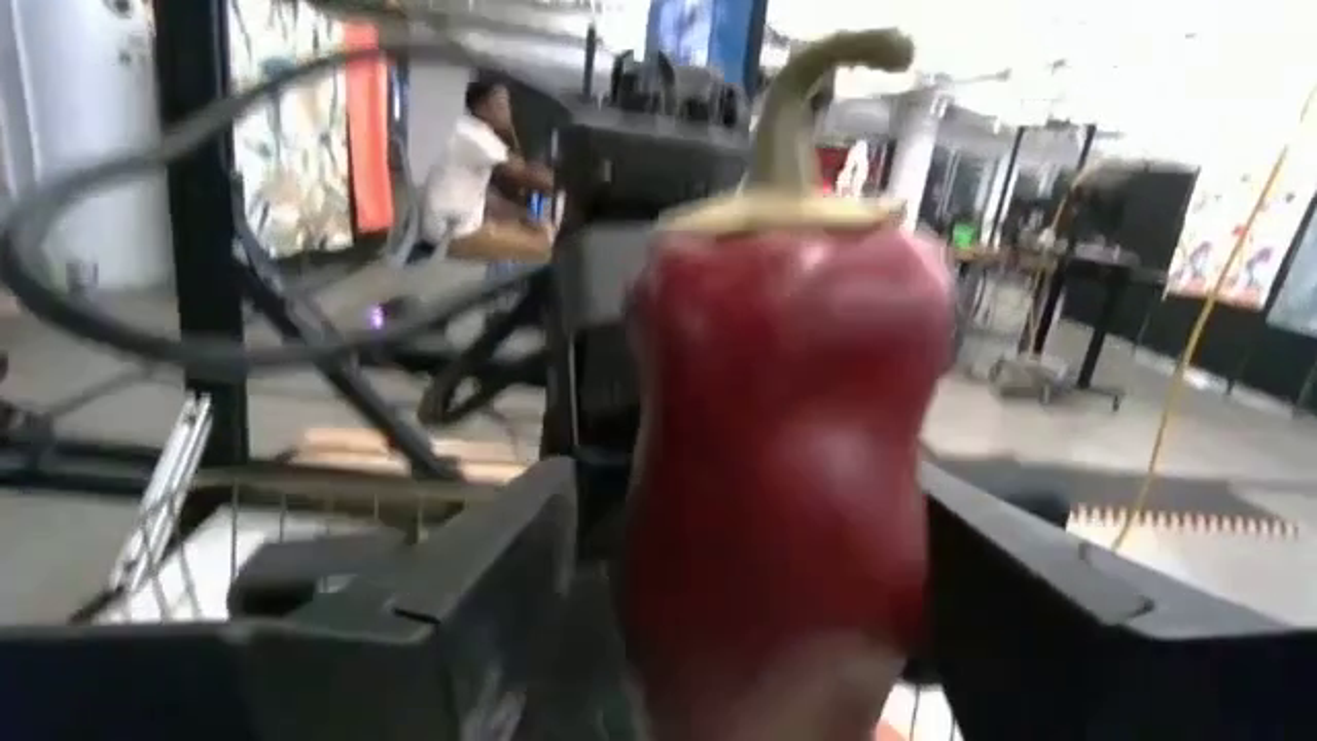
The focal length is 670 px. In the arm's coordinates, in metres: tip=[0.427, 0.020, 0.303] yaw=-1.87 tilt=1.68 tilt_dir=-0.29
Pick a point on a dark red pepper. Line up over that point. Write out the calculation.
Dark red pepper: at (782, 412)
Spot straight below the gripper: (731, 491)
Error right in the image ~ 0.000 m
Error up in the image ~ -0.027 m, ignoring height (the point only appears above the landing spot because of the viewpoint)
Image right, in the arm's axes = (cos(yaw), sin(yaw)) = (cos(-1.87), sin(-1.87)) = (-0.295, -0.956)
Image up, in the arm's axes = (-sin(yaw), cos(yaw)) = (0.956, -0.295)
Move = error right * image right + error up * image up = 0.000 * (-0.295, -0.956) + (-0.027) * (0.956, -0.295) = (-0.026, 0.008) m
Target = tip + move = (0.427, 0.020) + (-0.026, 0.008) = (0.401, 0.028) m
Length of the move = sqrt((-0.026)**2 + 0.008**2) = 0.027 m
Lined up already (within 0.02 m)? 0.027 >= 0.02, so no
